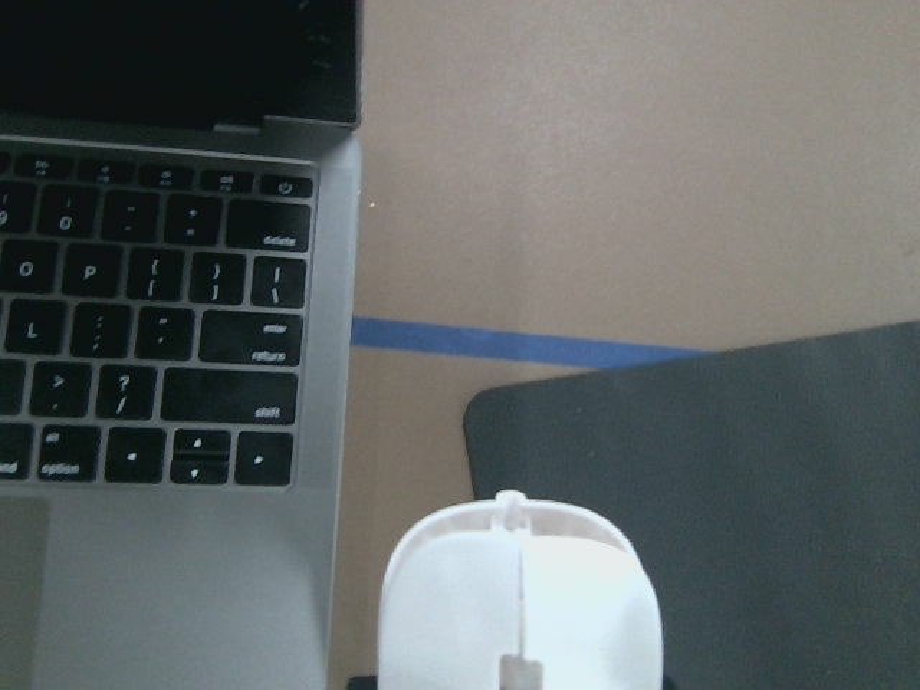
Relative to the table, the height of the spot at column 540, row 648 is 9.7 cm.
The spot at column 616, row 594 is 9.2 cm above the table.
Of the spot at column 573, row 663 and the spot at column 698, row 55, the spot at column 573, row 663 is higher.
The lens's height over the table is 22.8 cm.
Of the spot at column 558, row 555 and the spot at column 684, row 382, the spot at column 558, row 555 is higher.
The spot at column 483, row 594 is 9.3 cm above the table.
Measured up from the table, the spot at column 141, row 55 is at 4.3 cm.
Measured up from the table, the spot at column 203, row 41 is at 5.0 cm.
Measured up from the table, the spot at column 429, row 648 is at 8.9 cm.
